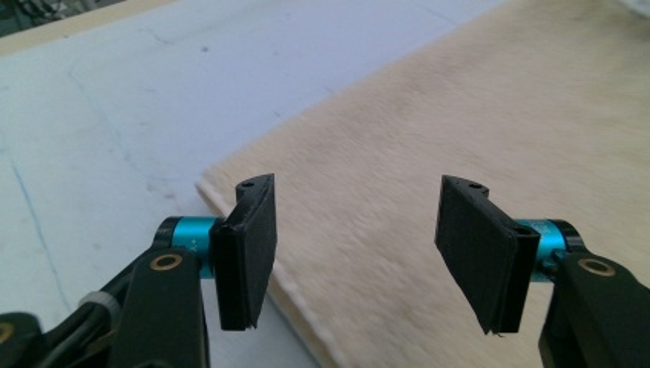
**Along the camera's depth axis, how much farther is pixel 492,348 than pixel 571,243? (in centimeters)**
6.1

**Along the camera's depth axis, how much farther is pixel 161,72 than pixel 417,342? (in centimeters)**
11.0

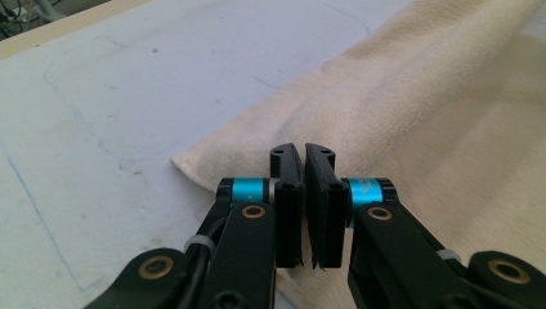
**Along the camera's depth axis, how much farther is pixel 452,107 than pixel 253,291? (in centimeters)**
18.0

